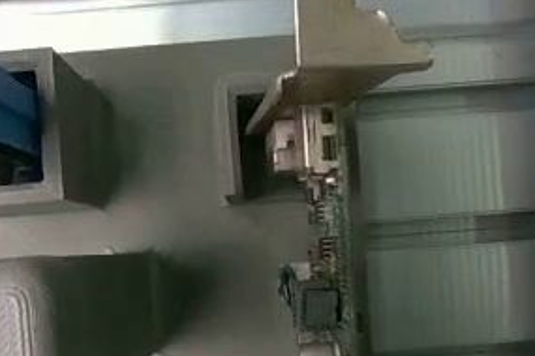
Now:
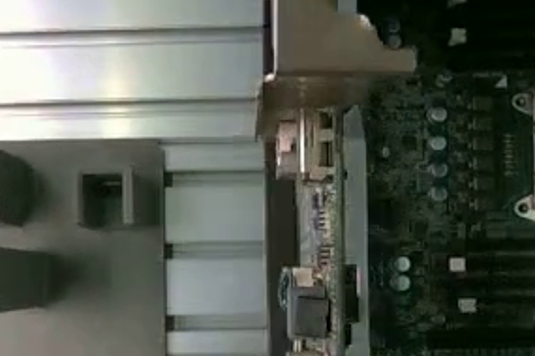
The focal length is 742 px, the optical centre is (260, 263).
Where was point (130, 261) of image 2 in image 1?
[305, 259]
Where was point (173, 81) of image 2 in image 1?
out of view
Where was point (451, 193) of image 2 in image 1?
out of view
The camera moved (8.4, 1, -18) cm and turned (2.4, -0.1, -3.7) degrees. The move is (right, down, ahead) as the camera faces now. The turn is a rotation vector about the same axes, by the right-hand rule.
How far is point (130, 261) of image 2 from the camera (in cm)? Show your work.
Match in image 1: (305, 259)
Lens distortion: small
Without the rotation = (305, 259) rotated by (-2.4, 0.1, 3.7) degrees = (305, 293)
Disparity in x = 305 - 130 = 175 px
Pixels from centre = 305 - 260 = 45 px
Depth = (focal length * move right - pixels from centre * move ahead) / disparity = (742 * 8.4 - 45 * (-18)) / 175 = (6232.8 - (-810)) / 175 = 7042.8 / 175 = 40.2 cm
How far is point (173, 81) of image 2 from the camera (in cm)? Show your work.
Match in image 1: out of view, so can't triangulate
Depth by eye ~ 40.7 cm
